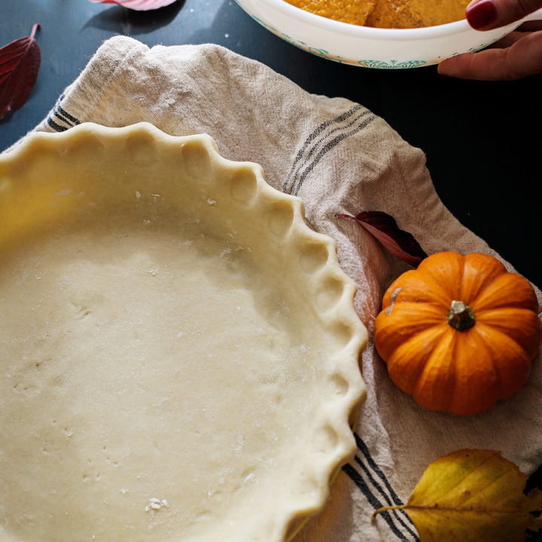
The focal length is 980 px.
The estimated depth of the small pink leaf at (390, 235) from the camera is 51.7 centimeters.
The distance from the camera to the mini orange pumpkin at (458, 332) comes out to 48.2 centimeters.
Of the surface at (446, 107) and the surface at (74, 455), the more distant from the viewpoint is the surface at (446, 107).
